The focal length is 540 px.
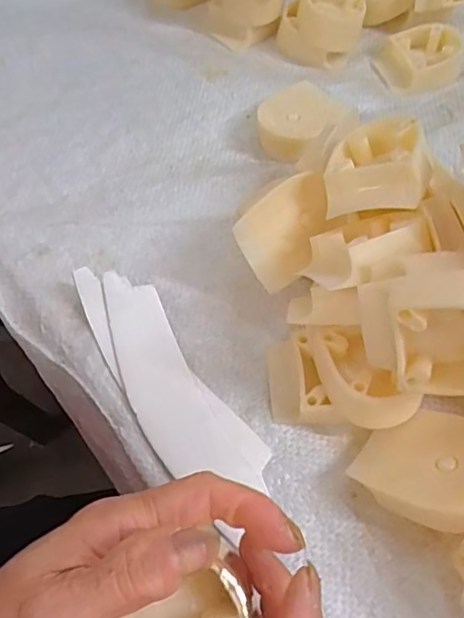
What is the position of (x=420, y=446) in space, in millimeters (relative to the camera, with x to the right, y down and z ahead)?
(86, 63, 246)

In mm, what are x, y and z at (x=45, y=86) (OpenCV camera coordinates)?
(-137, -164, 406)

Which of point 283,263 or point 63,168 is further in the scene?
point 63,168

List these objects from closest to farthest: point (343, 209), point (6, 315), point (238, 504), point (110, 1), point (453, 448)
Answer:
1. point (238, 504)
2. point (453, 448)
3. point (343, 209)
4. point (6, 315)
5. point (110, 1)

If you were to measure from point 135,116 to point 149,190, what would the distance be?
76mm

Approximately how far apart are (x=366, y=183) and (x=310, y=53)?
0.674 ft

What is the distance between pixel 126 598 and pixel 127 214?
236 mm

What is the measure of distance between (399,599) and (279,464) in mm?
79

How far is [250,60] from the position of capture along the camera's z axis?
16.84 inches

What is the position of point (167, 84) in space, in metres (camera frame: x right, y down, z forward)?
(-0.048, -0.167, 0.408)

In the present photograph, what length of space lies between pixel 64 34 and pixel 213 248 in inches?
9.64

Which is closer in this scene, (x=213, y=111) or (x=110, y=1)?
(x=213, y=111)

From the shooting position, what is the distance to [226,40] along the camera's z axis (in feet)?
1.446

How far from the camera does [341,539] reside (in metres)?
0.250

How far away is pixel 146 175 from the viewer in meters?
0.364

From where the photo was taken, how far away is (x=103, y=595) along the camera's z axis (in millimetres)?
157

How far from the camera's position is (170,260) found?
0.331 m

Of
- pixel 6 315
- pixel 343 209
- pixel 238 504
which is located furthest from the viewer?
pixel 6 315

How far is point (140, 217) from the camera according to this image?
0.342 metres

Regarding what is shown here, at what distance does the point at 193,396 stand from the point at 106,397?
0.046 meters

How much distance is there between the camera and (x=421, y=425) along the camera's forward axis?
254 mm

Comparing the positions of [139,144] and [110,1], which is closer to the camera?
[139,144]

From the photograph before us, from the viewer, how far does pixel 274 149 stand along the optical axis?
36.5 centimetres
